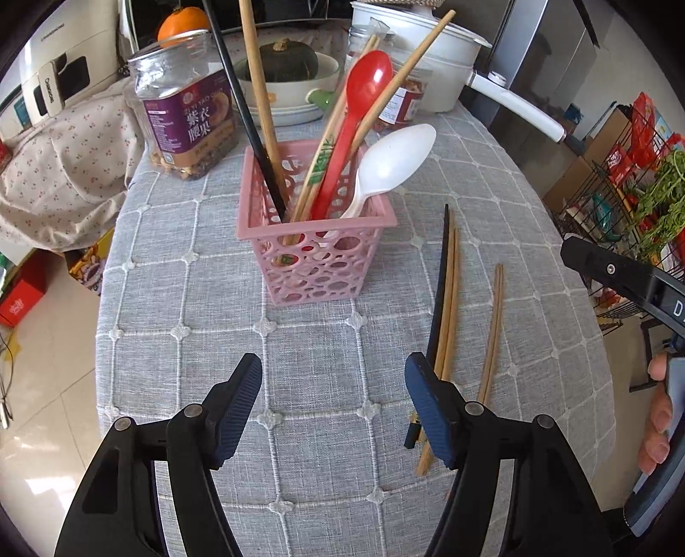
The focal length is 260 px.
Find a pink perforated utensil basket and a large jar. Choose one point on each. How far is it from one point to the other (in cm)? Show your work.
Pink perforated utensil basket: at (317, 269), depth ≈ 16.5 cm
Large jar: at (179, 97), depth ≈ 15.8 cm
Offset in the image plane ≈ 20.6 cm
Depth offset = 16.5 - 15.8 = 0.7 cm
Straight-line distance = sqrt(offset in the image plane^2 + depth offset^2) = sqrt(20.6^2 + 0.7^2) = 20.6 cm
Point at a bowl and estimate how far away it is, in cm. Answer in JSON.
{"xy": [291, 93], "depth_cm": 25.2}
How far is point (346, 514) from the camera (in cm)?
14.0
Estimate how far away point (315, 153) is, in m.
0.157
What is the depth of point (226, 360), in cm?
18.4
